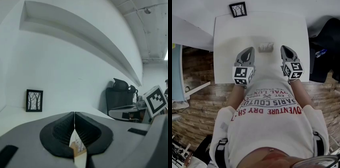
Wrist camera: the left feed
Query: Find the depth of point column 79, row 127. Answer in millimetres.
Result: 90 millimetres.
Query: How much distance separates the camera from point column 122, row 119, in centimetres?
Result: 16.8 centimetres.
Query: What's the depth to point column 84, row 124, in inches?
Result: 3.2 inches.
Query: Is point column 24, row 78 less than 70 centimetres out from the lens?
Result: Yes.
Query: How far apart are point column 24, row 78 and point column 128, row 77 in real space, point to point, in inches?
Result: 74.5 inches.
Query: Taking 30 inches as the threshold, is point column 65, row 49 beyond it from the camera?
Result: No.
